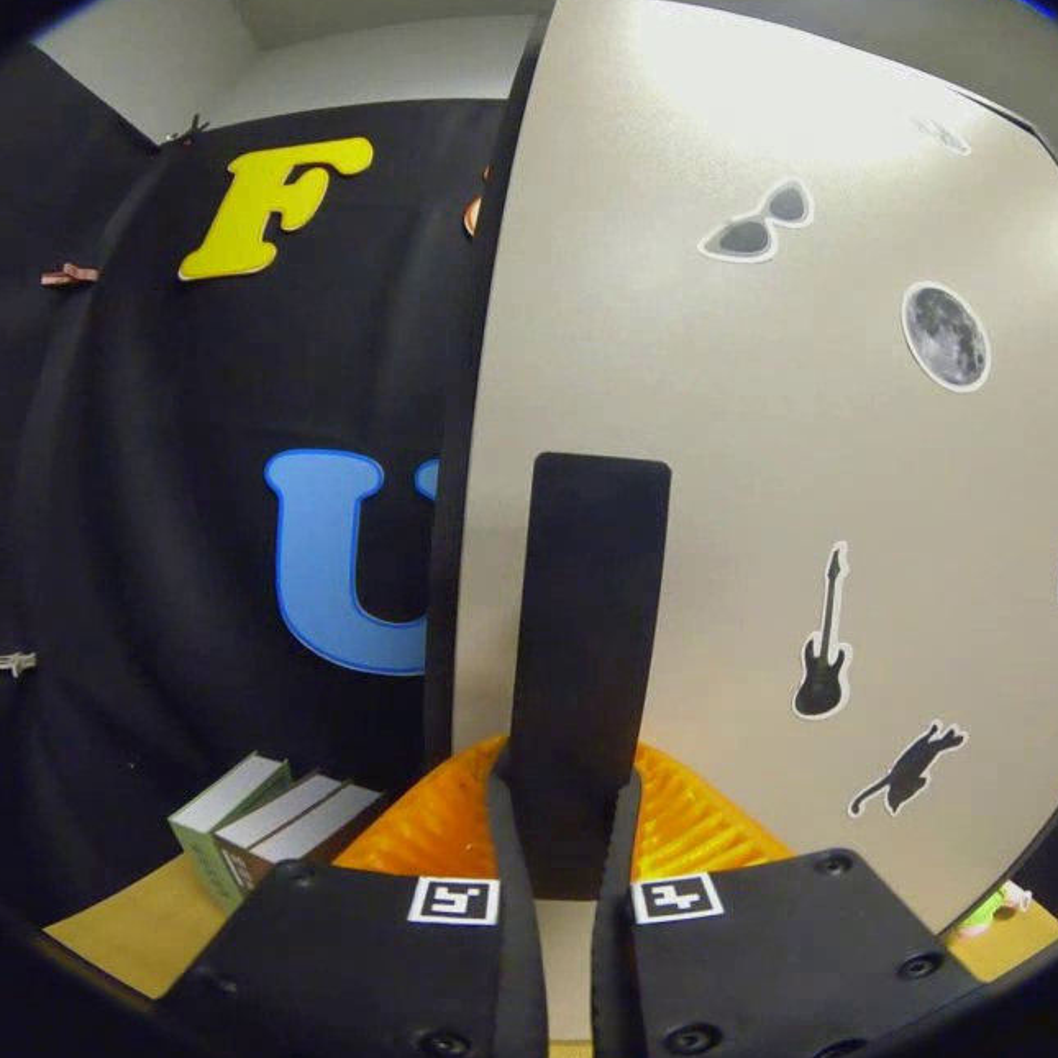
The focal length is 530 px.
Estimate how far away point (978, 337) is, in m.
0.146
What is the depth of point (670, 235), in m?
0.157
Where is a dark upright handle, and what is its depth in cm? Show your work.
Location: (584, 633)
Endpoints: (516, 669), (647, 684)
Size in the image = √((647 − 516)² + (684 − 669)²) = 132 px
Real size ≈ 2.9 cm
Depth = focal length × real size ÷ size in the image = 530 × 2.9 ÷ 132 = 11.6 cm
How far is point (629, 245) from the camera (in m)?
0.157
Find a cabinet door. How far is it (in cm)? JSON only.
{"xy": [814, 438], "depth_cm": 14.8}
